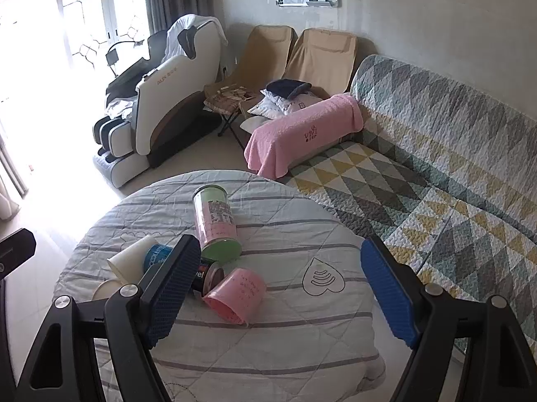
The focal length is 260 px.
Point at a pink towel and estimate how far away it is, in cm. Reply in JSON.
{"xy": [292, 137], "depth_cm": 102.8}
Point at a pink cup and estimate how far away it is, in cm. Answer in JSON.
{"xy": [239, 294], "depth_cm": 29.0}
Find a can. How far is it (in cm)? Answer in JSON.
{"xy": [216, 226], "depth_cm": 37.3}
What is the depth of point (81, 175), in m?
1.818
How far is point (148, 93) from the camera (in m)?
1.480
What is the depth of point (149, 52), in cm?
192.0
